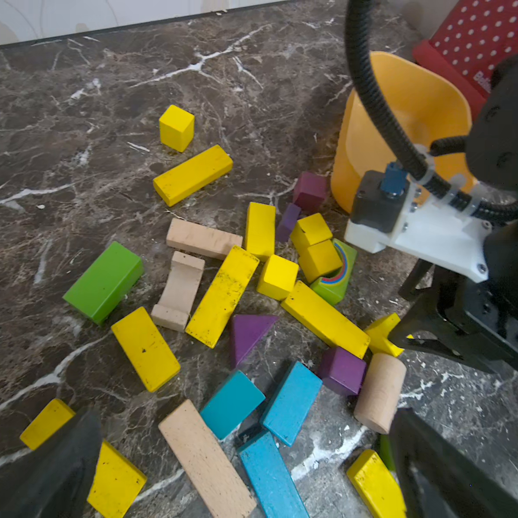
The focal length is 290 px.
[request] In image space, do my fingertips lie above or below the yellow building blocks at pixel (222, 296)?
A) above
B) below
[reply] B
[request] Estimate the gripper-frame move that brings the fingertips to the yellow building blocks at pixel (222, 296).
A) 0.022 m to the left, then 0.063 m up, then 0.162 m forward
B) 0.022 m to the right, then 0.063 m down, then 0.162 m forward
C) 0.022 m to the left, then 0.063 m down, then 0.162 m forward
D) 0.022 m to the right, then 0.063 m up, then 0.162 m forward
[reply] C
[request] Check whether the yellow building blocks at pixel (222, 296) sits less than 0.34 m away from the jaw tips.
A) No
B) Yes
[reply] B
